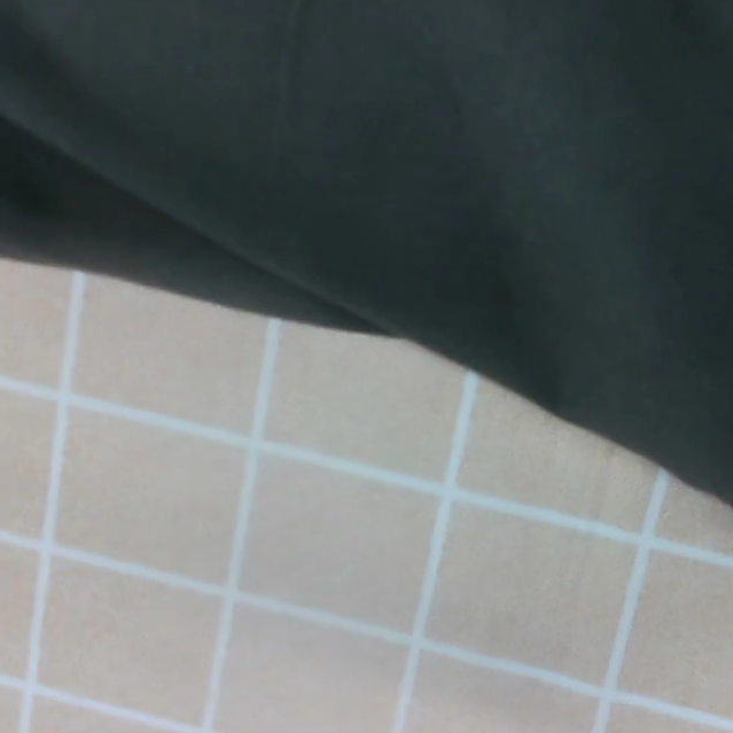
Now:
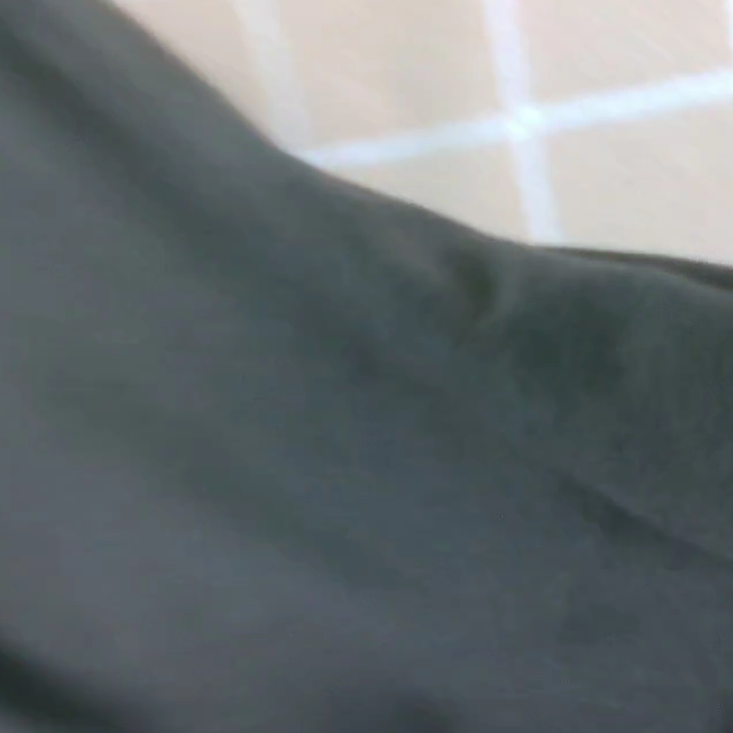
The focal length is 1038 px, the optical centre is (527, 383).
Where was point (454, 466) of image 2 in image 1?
out of view
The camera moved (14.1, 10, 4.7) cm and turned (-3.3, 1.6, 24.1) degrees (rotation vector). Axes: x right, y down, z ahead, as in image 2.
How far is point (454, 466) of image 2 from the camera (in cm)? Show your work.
Same point in image 1: out of view, so can't triangulate
Depth by eye ≈ 15.8 cm
